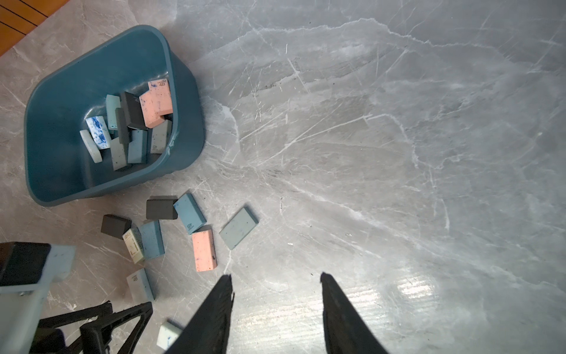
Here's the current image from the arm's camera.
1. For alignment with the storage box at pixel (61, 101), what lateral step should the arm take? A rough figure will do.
Left: 32 centimeters.
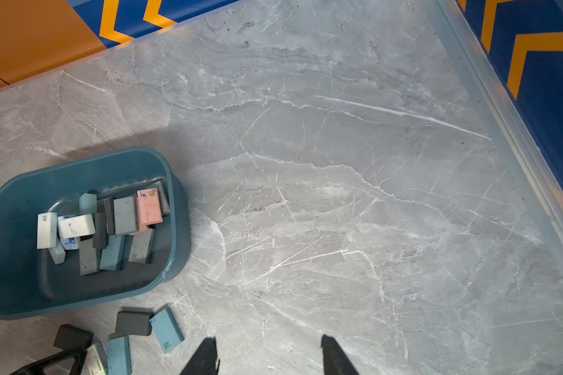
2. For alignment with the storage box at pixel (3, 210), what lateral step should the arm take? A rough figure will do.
Left: 34 centimeters.
